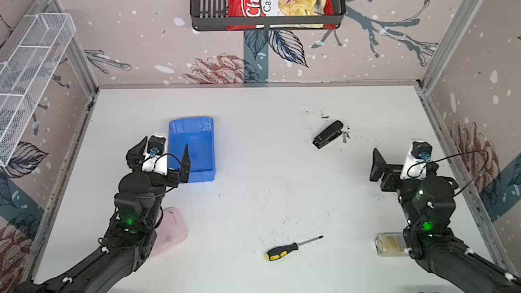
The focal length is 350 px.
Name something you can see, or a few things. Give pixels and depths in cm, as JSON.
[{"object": "yellow black handled screwdriver", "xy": [280, 252], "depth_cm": 84.5}, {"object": "black stapler", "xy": [333, 131], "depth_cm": 106.0}]
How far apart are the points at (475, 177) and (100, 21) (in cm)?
121.8
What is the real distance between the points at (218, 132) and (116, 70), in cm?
44.1
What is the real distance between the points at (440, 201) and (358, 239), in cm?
29.9
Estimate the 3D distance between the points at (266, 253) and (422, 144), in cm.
43.5
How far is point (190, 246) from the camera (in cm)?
87.8
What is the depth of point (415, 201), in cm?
69.1
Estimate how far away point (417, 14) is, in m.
1.070
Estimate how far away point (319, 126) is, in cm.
110.4
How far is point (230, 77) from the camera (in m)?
1.258
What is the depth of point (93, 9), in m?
1.051
